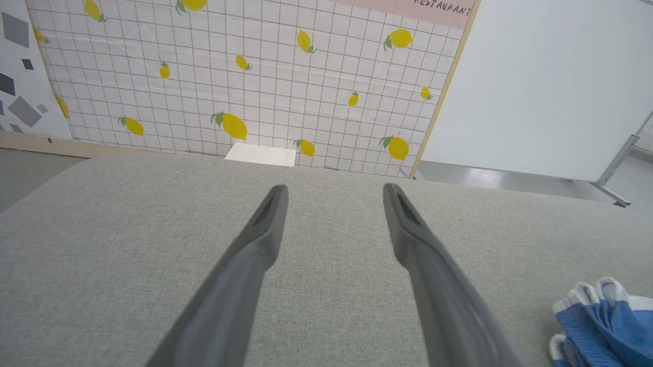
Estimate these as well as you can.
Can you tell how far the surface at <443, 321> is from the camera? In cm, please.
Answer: 6 centimetres
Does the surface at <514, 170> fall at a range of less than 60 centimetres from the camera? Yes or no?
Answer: no
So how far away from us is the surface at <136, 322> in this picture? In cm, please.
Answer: 17 centimetres
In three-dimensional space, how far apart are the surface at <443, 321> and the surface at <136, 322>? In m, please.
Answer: 0.21 metres
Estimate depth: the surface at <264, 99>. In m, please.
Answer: 0.79 metres
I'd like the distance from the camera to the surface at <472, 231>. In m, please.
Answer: 0.31 metres
